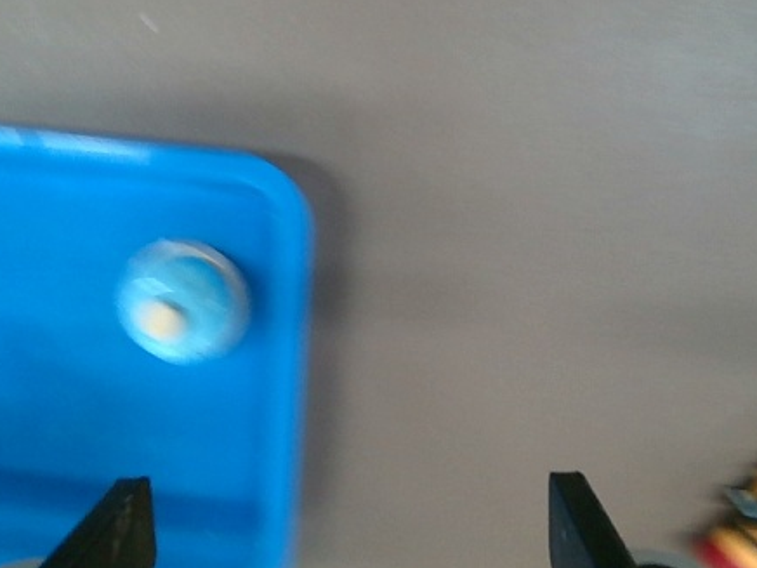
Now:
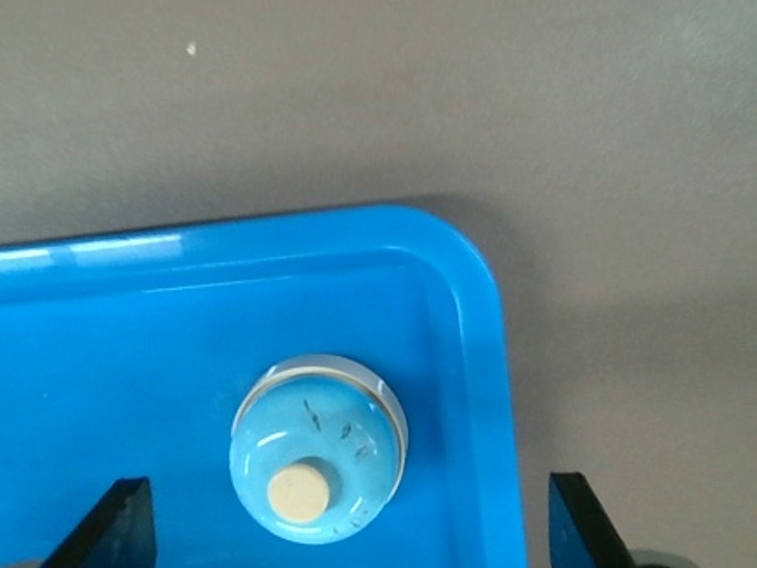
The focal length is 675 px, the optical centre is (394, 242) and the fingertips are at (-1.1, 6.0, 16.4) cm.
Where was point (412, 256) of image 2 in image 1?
[260, 192]
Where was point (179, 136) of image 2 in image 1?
[128, 76]
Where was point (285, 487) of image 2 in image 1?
[156, 318]
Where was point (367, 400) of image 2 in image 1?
[223, 280]
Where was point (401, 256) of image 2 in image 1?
[255, 190]
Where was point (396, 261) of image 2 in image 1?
[255, 194]
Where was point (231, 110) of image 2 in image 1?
[167, 68]
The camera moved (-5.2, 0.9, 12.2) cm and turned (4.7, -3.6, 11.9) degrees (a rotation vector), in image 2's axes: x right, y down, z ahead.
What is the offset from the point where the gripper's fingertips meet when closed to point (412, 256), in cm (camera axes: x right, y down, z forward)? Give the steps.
In image 1: (260, 192)
Lens distortion: small
Corrected for the turn = (260, 192) rotated by (-4.7, 3.6, -11.9) degrees = (302, 271)
Shift in x = 302 - 412 = -110 px
Pixels from centre = 302 - 394 = -92 px
Depth = (focal length * move right - pixels from centre * move ahead) / shift = (675 * (-5.2) - (-92) * 12.2) / (-110) = (-3510 - (-1122.4)) / (-110) = -2387.6 / (-110) = 21.7 cm
Right of the camera = (x - centre x) * depth / focal length = (412 - 394) * 21.7 / 675 = 0.6 cm
Down from the camera = (y - centre y) * depth / focal length = (256 - 242) * 21.7 / 675 = 0.5 cm
Offset = (right, down, depth) - fingertips = (0.6, 0.5, 21.7) - (-1.1, 6.0, 16.4) = (1.7, -5.5, 5.3) cm
If I closed now, would that point be between the fingertips? no
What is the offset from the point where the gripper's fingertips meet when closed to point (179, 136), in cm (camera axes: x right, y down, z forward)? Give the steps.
In image 1: (128, 76)
Lens distortion: small
Corrected for the turn = (128, 76) rotated by (-4.7, 3.6, -11.9) degrees = (157, 188)
Shift in y = 188 - 136 = 52 px
Pixels from centre = 188 - 242 = -54 px
Depth = (focal length * move down - pixels from centre * move ahead) / shift = (675 * 0.9 - (-54) * 12.2) / 52 = (607.5 - (-658.8)) / 52 = 1266.3 / 52 = 24.4 cm
Right of the camera = (x - centre x) * depth / focal length = (179 - 394) * 24.4 / 675 = -7.8 cm
Down from the camera = (y - centre y) * depth / focal length = (136 - 242) * 24.4 / 675 = -3.8 cm
Offset = (right, down, depth) - fingertips = (-7.8, -3.8, 24.4) - (-1.1, 6.0, 16.4) = (-6.7, -9.8, 8.0) cm
If I closed now, would that point be between the fingertips? no
